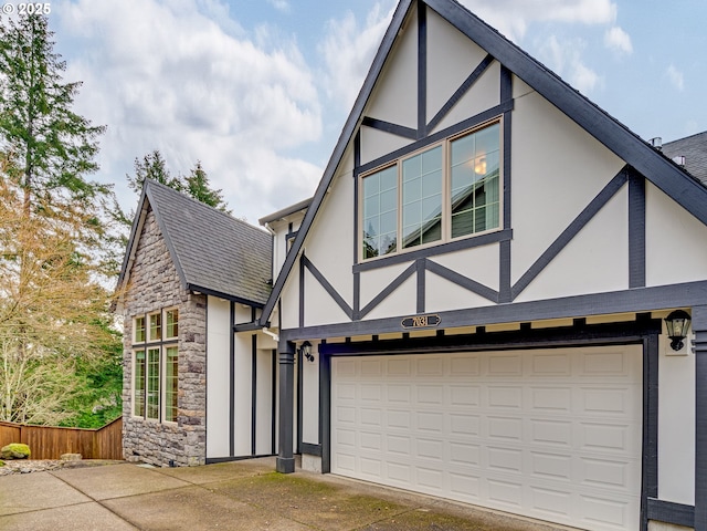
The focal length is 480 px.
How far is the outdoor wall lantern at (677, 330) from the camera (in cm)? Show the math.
Edge pixels: (672, 311), (680, 350)
Real size ≈ 37.2 cm
Size in the image = √((680 - 672)² + (350 - 311)²) = 40 px
Distance from the camera = focal length × real size / size in the image = 480 × 37.2 / 40 = 446.4 cm
